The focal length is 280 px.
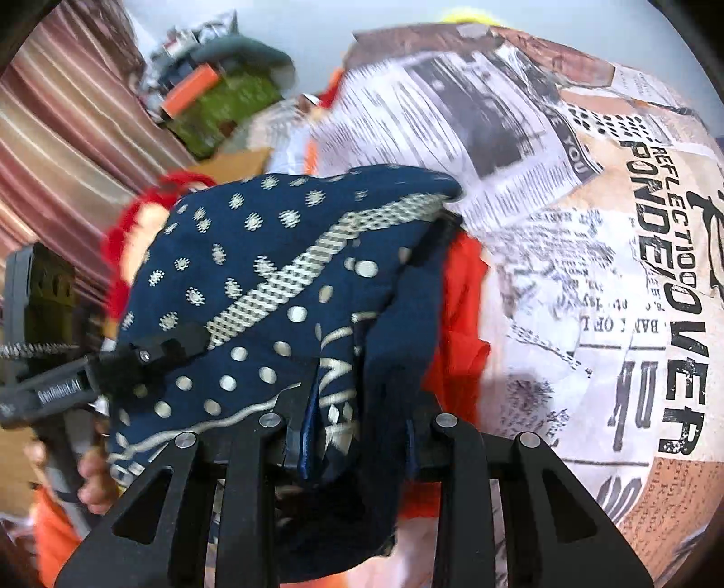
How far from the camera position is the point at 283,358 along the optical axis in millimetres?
119

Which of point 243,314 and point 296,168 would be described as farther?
point 296,168

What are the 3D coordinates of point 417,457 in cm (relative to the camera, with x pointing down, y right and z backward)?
(4.2, 1.7, -6.4)

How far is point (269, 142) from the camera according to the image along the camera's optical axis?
660mm

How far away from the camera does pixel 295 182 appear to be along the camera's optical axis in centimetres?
12.4

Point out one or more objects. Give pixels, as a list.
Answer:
- red-orange garment (462, 308)
- newspaper-print bedsheet (588, 226)

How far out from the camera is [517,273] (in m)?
0.180

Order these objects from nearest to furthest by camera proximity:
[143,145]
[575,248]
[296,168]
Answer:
[575,248]
[296,168]
[143,145]

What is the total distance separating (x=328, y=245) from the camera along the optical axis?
0.365ft

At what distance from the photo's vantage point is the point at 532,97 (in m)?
0.207

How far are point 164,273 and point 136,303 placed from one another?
0.024 m

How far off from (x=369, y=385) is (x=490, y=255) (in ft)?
0.546

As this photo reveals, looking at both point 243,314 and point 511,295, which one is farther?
point 511,295

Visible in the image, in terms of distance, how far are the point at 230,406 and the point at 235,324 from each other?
0.128 feet

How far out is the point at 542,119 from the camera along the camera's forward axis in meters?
0.204

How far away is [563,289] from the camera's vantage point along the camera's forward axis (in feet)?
0.509

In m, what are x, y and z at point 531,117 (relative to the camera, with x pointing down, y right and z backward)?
(-0.197, 0.192, -0.207)

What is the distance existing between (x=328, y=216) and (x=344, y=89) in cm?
27.6
